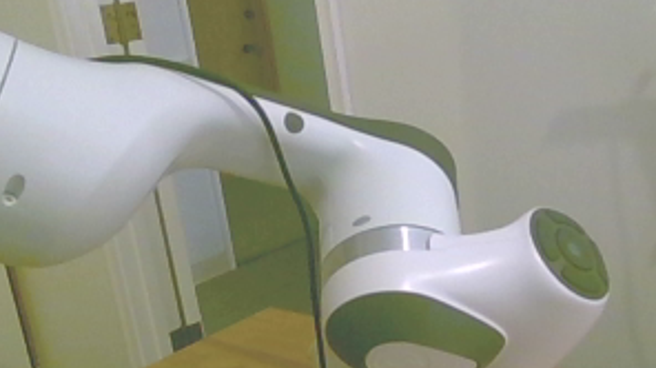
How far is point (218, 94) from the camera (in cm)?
51.6
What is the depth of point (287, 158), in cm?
56.3
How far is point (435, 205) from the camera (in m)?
0.559
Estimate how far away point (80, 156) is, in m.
0.410
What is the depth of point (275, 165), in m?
0.566
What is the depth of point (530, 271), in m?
0.520
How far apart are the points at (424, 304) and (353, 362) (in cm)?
6.2
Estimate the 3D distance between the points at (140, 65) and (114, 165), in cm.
9.2
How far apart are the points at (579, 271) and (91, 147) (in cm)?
28.8
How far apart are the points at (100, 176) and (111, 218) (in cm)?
2.6
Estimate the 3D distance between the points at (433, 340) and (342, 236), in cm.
9.0
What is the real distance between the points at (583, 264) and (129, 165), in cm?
27.4
